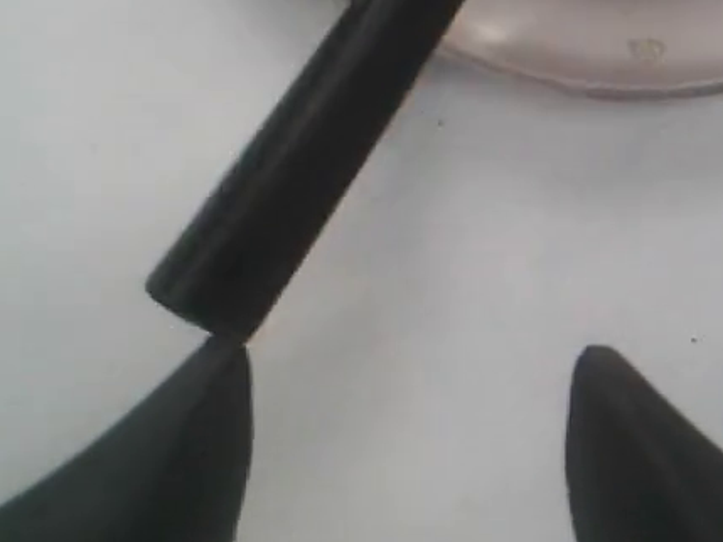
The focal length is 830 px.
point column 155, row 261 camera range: 19 centimetres
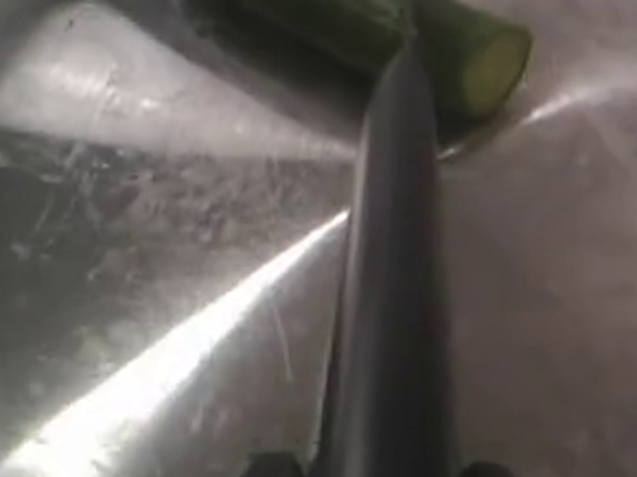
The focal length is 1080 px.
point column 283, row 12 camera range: 27 centimetres
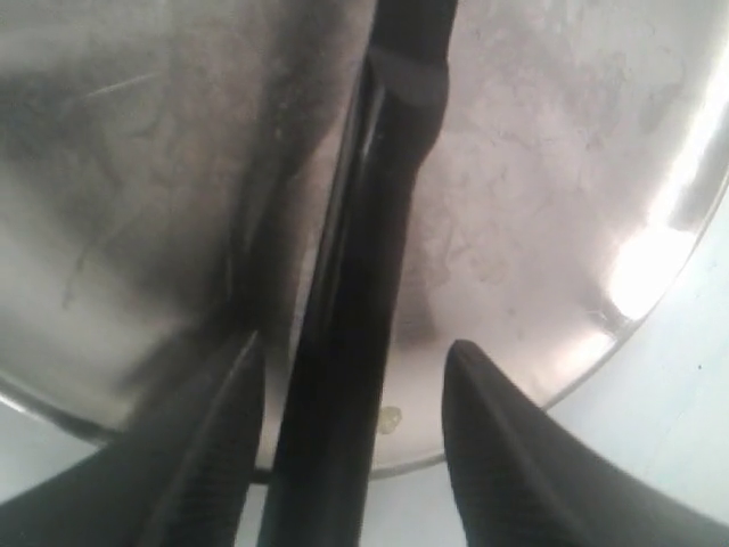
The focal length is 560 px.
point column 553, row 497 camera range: 7 centimetres
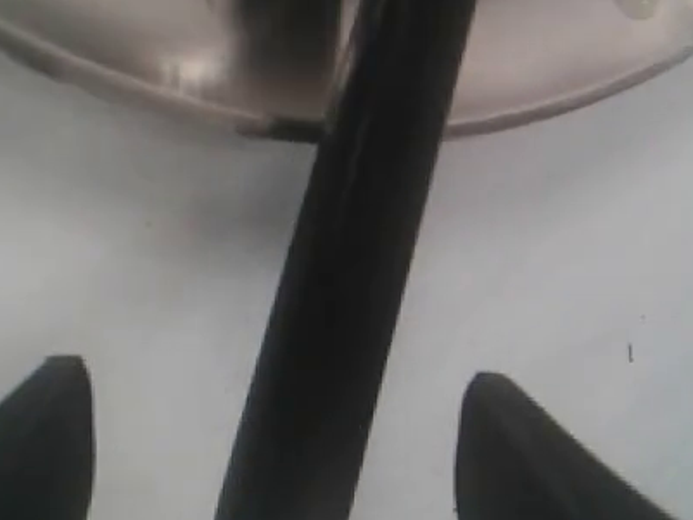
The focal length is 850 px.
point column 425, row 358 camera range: 19 centimetres
